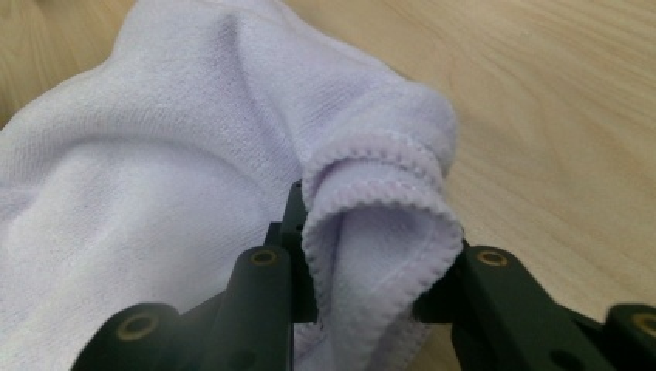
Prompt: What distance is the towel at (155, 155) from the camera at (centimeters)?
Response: around 12.7 centimeters

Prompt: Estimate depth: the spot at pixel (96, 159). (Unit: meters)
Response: around 0.131 meters

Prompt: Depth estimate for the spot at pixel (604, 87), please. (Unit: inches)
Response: around 4.6 inches

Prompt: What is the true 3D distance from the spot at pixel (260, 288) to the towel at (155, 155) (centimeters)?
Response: around 9.0 centimeters

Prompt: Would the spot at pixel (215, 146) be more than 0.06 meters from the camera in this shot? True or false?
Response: true

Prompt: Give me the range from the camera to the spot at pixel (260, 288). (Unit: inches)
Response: around 2.4 inches

